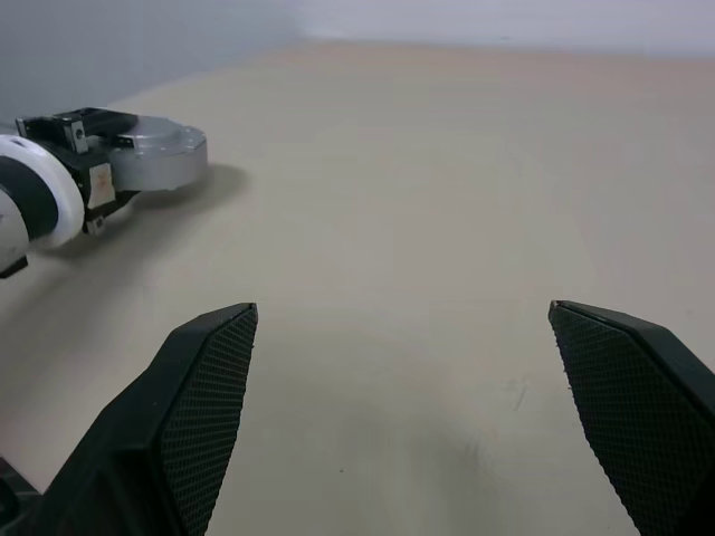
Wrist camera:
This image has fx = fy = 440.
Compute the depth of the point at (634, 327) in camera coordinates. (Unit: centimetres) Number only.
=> 7.6
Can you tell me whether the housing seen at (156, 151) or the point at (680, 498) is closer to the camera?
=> point at (680, 498)
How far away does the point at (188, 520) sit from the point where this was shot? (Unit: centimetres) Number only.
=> 6.5
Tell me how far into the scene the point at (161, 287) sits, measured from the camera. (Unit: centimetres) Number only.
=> 26.4
